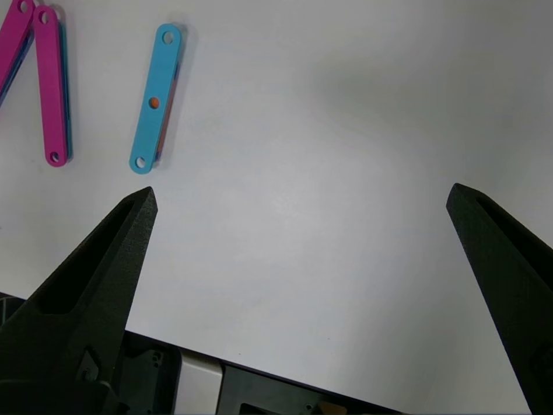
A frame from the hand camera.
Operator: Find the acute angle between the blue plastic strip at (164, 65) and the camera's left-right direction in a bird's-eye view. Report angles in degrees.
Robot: ~72°
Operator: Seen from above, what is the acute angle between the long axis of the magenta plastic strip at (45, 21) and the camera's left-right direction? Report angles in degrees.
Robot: ~86°
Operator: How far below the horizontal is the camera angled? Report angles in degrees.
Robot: ~73°
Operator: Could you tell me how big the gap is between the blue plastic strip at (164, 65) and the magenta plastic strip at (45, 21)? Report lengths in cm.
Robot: ~6.0 cm
